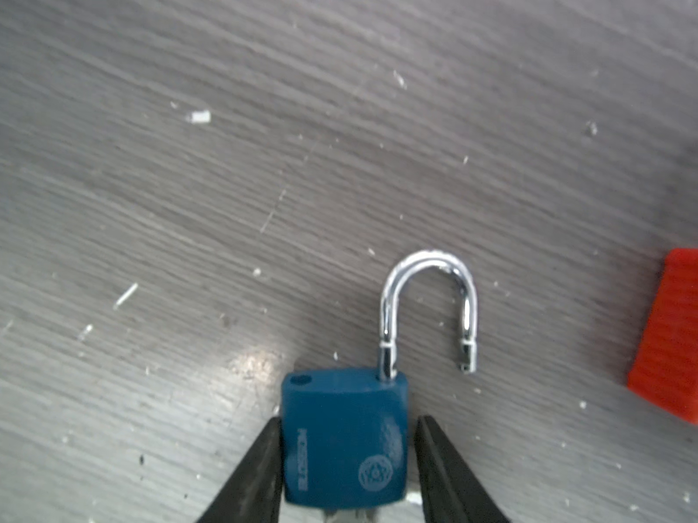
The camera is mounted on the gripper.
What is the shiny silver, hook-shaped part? A padlock's shackle
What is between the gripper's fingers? A blue padlock is between the gripper's fingers.
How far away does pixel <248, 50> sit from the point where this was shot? about 89mm
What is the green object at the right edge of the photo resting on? The object at the right edge is red, not green, and it appears to rest on a grey wood-grain surface.
